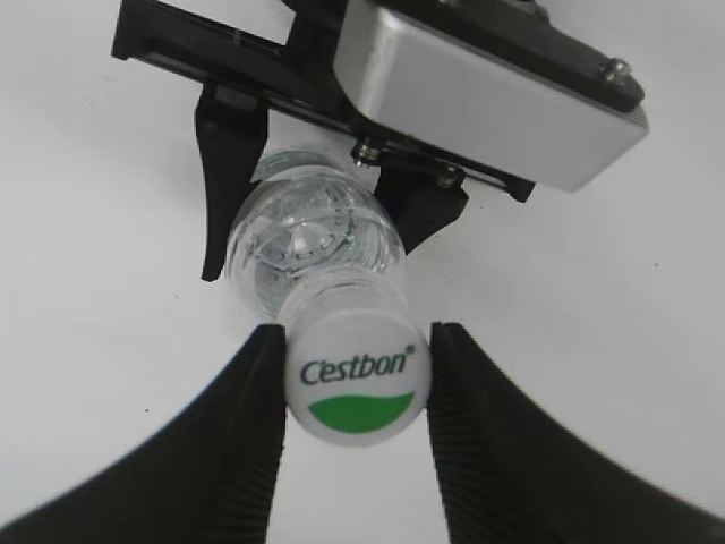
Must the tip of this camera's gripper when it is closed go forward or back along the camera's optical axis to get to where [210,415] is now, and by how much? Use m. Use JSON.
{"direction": "back", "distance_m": 0.038}

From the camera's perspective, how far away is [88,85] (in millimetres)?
249

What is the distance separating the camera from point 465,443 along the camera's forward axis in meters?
0.091

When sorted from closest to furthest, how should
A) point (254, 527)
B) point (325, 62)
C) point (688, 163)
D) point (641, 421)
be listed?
point (254, 527) → point (325, 62) → point (688, 163) → point (641, 421)

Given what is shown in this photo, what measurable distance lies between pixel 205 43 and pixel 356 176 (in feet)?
0.382

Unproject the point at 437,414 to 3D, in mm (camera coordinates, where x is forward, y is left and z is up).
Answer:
(111, -14, -32)

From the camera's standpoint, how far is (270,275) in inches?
6.58

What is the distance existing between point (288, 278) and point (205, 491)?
0.340ft

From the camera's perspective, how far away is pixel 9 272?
10.34 inches

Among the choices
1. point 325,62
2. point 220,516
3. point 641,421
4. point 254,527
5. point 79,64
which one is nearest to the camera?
point 220,516

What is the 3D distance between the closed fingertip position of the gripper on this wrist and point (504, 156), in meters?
0.057

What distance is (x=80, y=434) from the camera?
288 millimetres

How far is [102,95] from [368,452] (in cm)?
23.1

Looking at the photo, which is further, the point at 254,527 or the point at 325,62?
the point at 325,62

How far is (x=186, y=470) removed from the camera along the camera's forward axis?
7.0cm

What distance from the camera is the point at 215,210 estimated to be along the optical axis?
19.2 centimetres

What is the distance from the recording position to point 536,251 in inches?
12.17

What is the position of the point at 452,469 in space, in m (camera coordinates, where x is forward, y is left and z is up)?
(0.100, -0.016, -0.039)

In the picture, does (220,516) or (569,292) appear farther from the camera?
(569,292)

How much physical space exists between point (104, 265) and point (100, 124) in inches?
2.63

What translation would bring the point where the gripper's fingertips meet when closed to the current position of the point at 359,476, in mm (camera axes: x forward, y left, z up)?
(201, 2, -104)

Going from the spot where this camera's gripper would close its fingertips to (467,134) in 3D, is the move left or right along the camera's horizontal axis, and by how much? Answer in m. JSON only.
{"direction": "right", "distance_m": 0.023}

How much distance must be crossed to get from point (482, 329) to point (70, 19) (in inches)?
9.91

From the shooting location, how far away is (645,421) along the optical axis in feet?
1.141

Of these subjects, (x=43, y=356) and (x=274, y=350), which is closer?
(x=274, y=350)

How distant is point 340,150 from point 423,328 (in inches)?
4.26

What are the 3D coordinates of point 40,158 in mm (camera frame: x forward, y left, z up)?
(253, 147, 42)
